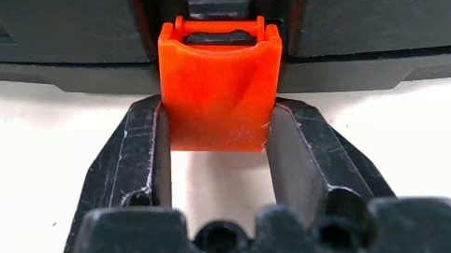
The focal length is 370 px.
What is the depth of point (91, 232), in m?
0.056
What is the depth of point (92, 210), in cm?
6.1
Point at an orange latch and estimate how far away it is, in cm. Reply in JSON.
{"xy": [217, 80], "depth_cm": 8.9}
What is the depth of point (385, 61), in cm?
9.5
